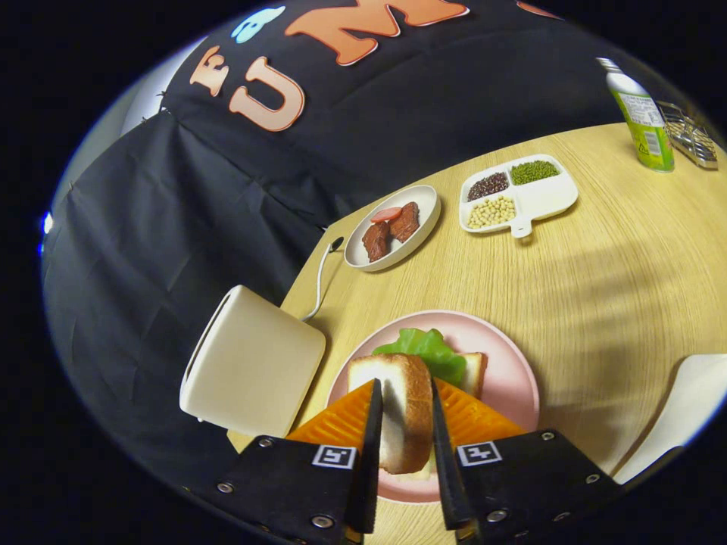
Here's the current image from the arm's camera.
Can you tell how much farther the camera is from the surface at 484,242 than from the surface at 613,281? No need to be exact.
143 millimetres

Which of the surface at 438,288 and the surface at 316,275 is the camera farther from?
The surface at 316,275

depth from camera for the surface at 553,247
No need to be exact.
187 millimetres

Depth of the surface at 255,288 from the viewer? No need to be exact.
991 millimetres

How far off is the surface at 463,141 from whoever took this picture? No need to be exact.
485 millimetres

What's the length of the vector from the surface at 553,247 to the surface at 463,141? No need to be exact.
453 millimetres

